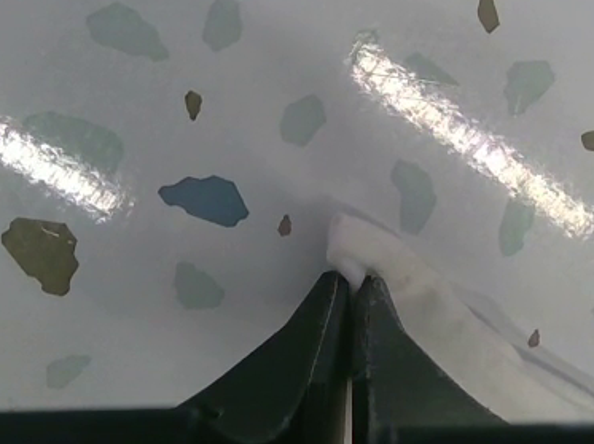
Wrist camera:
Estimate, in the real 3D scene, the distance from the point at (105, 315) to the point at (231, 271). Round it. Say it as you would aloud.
Three centimetres.
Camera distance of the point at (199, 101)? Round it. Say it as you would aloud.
Fourteen centimetres.
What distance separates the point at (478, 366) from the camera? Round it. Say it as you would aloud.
Sixteen centimetres.
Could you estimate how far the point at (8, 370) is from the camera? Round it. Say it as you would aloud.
Sixteen centimetres.
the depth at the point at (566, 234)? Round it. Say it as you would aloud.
Fifteen centimetres.
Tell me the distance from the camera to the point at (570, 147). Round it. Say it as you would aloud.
Fourteen centimetres.
